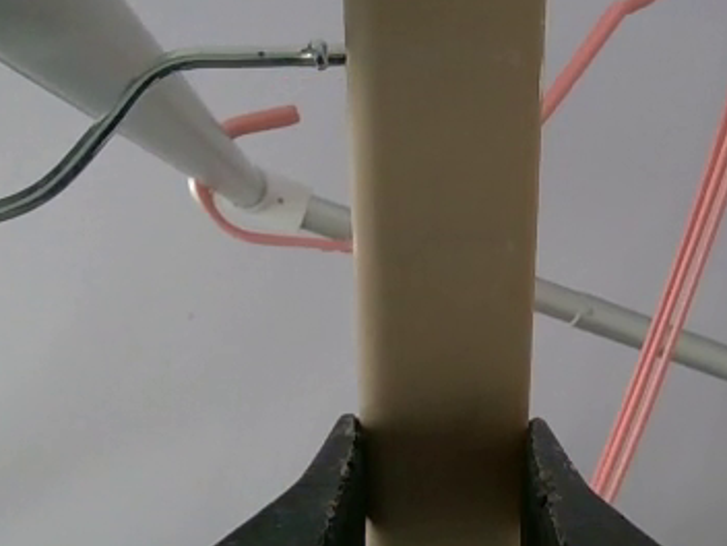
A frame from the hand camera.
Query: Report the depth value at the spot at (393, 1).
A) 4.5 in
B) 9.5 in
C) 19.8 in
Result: A) 4.5 in
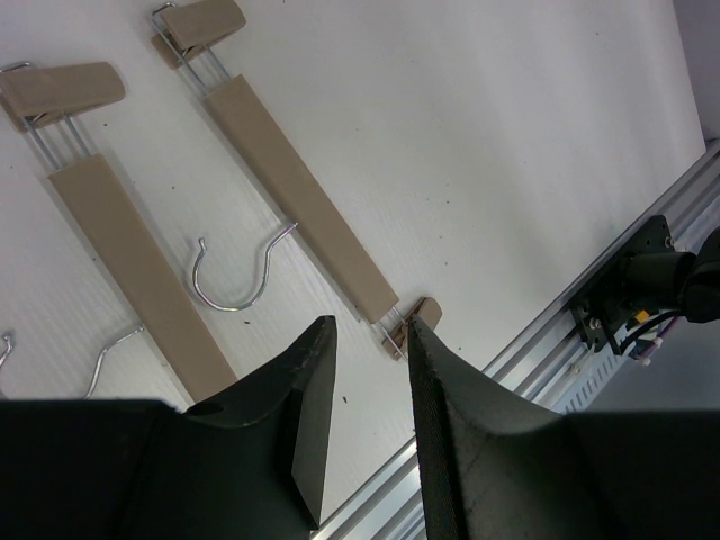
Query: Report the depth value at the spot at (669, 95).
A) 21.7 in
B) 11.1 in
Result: A) 21.7 in
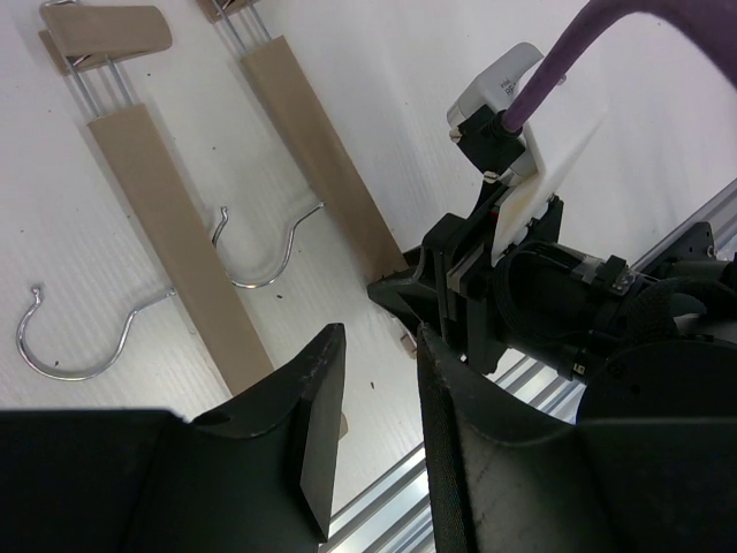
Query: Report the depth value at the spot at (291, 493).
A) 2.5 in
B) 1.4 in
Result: A) 2.5 in
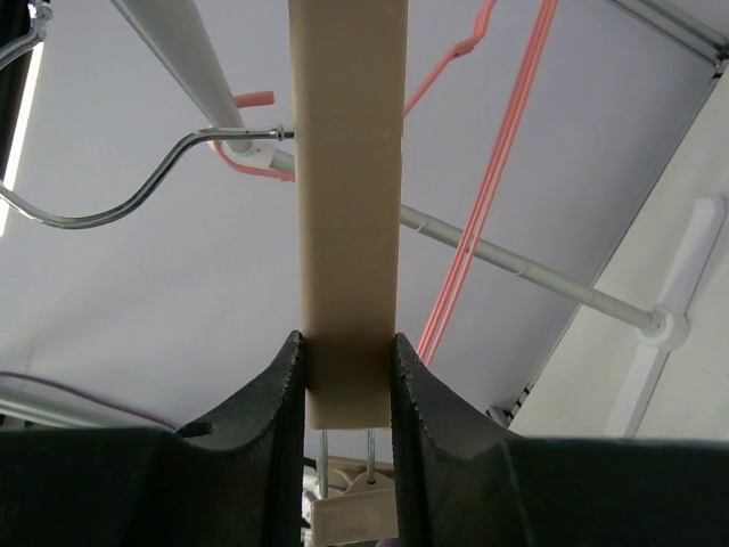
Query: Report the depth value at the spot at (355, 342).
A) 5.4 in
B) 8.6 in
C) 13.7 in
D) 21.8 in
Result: A) 5.4 in
